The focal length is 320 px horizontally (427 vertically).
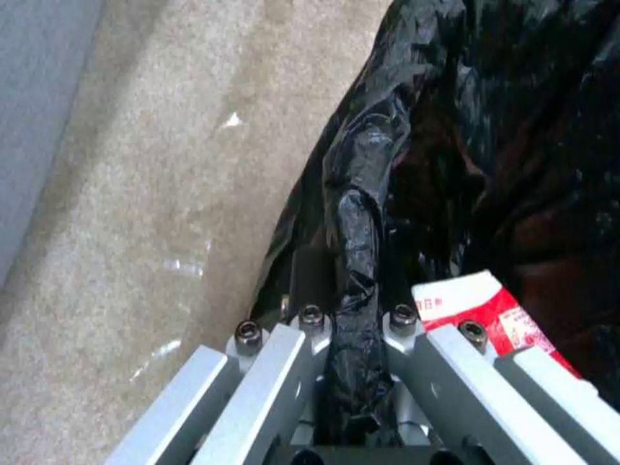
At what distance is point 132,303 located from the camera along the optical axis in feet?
1.080

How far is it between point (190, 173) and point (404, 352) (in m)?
0.359

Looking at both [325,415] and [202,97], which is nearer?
[325,415]

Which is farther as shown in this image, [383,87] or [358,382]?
[383,87]

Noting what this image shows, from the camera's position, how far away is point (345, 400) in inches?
3.32

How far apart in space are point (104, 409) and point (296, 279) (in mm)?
293

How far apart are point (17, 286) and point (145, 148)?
16.2 cm

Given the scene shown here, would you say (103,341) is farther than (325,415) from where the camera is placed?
Yes

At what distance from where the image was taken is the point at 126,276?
33.5cm

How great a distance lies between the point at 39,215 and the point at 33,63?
0.115m

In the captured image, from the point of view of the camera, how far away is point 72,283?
0.319 meters

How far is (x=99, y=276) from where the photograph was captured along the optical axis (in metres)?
0.328

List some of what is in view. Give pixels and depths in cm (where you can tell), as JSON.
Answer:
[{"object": "packet", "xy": [496, 316]}, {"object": "black bag", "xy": [361, 258], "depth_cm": 9.8}]

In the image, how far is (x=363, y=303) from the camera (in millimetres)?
92

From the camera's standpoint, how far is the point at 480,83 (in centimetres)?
17.7

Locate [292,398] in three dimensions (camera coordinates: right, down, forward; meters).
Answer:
(-0.005, 0.030, 0.077)

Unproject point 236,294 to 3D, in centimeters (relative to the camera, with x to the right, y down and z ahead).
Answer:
(-8.6, 5.1, 36.3)

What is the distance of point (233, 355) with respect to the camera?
0.284 ft
